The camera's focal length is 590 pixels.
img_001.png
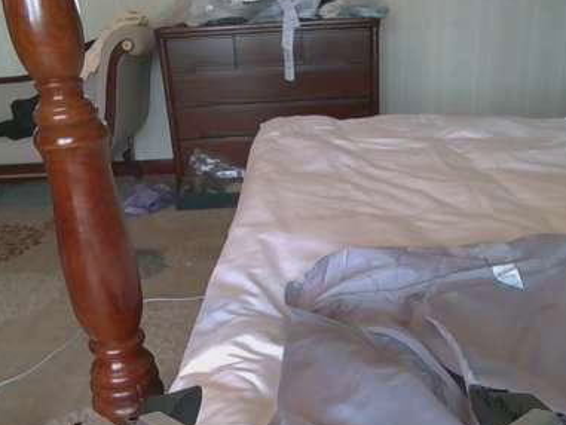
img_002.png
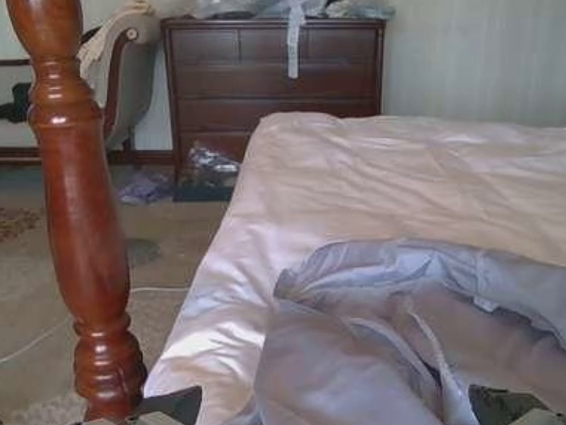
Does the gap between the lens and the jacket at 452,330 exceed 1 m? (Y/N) N.
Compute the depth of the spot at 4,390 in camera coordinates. ~1.56 m.
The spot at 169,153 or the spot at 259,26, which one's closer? The spot at 259,26.
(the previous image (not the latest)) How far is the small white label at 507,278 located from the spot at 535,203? ~0.42 m.
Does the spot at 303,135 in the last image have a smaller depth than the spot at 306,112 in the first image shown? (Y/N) Y.
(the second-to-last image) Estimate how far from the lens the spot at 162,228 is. ~2.86 m.
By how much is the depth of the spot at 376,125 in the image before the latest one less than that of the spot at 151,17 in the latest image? 1.34 m.
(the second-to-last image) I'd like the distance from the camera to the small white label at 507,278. ~0.65 m.
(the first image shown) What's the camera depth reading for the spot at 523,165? ~1.26 m.
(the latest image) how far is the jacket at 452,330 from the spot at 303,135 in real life ~1.02 m.
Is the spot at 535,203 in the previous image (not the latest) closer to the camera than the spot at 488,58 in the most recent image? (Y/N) Y.
